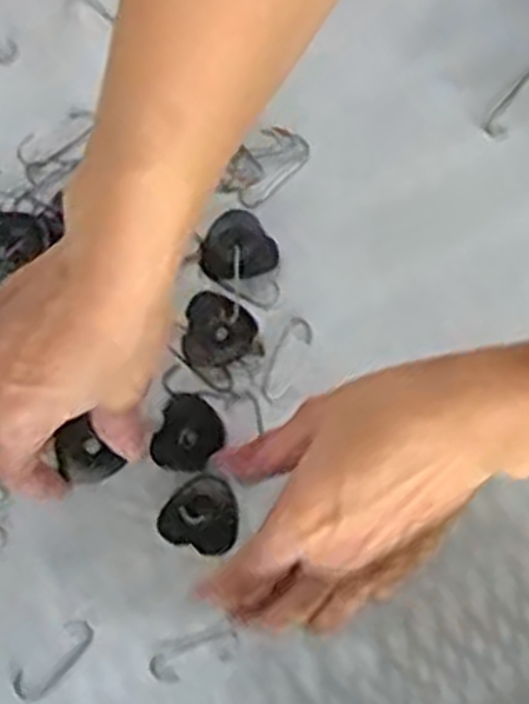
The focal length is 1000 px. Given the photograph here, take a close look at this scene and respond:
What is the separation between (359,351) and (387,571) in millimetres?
134

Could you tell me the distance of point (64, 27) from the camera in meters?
0.53

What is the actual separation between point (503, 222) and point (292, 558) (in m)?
0.22

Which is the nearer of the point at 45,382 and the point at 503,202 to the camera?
the point at 45,382

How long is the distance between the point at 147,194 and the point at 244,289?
134 mm

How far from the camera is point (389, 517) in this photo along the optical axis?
14.02 inches

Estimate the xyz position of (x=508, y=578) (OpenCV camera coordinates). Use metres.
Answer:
(0.112, 0.104, 0.444)

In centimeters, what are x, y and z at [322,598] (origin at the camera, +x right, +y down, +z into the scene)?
(2.2, 9.3, 37.1)

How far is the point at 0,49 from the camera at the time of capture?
0.53 meters

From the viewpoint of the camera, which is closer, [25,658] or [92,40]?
[25,658]

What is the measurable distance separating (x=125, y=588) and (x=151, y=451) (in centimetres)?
6.3

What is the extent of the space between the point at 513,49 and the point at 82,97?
0.711ft

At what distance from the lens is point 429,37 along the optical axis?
512 millimetres

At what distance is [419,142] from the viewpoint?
1.659ft

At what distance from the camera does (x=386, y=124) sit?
0.51m

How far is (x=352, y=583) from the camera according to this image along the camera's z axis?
1.213ft

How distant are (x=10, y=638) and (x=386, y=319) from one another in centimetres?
22.7

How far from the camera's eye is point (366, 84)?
50.9 centimetres

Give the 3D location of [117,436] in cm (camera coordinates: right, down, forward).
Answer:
(-6.7, 3.9, 46.4)

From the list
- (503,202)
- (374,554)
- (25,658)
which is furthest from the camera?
(503,202)

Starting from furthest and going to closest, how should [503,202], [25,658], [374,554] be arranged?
[503,202], [25,658], [374,554]

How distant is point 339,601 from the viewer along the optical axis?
0.38 metres

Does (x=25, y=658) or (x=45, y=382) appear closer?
(x=45, y=382)
